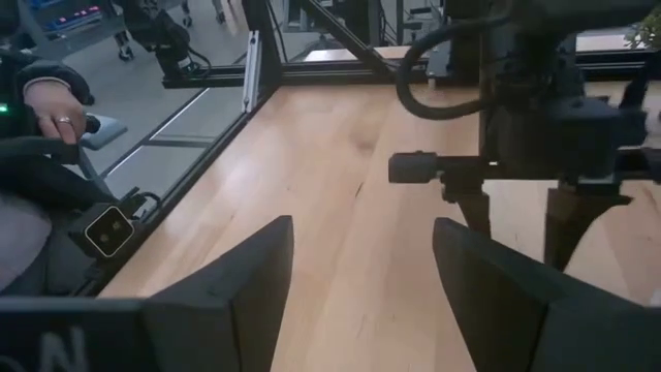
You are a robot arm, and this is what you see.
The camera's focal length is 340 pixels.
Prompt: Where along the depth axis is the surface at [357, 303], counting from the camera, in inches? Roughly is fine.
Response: Roughly 12 inches.

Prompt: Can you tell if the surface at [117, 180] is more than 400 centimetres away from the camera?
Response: no

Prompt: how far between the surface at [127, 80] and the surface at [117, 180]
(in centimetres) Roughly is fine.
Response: Close to 208 centimetres.

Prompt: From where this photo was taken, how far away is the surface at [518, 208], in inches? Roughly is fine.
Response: Looks like 14 inches.

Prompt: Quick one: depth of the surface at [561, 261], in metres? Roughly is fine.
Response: Estimated at 0.23 metres.

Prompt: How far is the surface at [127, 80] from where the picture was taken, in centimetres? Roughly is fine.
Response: Roughly 366 centimetres from the viewpoint.

